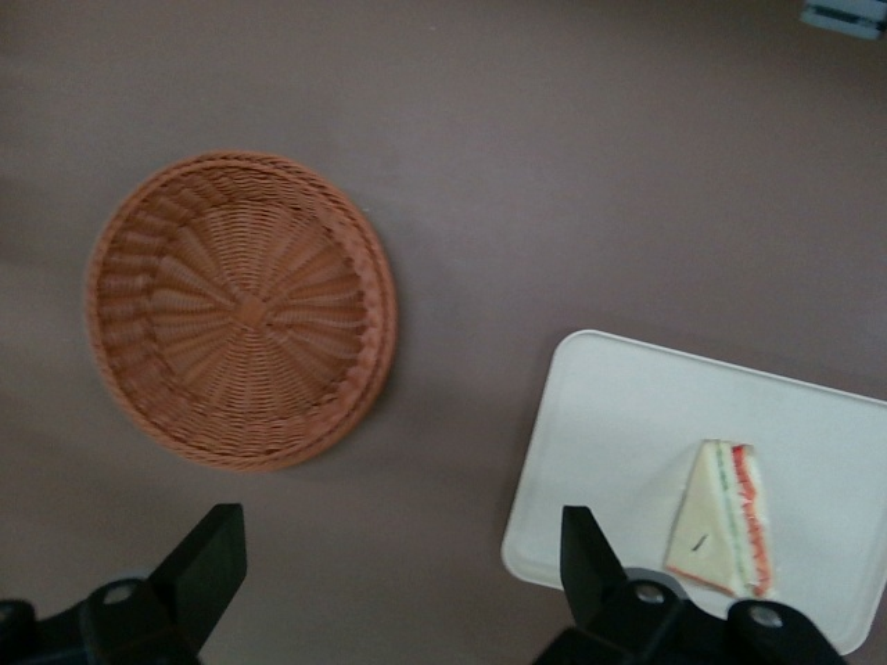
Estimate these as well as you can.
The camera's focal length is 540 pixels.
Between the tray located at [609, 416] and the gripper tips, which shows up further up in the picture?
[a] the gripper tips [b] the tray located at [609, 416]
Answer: [b]
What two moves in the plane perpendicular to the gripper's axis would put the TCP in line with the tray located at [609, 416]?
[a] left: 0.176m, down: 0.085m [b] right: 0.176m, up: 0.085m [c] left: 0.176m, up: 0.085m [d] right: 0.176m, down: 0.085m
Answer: [d]
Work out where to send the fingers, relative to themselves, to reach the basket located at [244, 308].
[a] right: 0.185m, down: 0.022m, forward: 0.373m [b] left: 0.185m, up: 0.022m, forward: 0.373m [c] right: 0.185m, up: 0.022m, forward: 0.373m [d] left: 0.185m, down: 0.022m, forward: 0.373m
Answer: [b]
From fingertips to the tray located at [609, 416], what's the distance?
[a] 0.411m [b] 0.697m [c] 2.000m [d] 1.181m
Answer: [a]
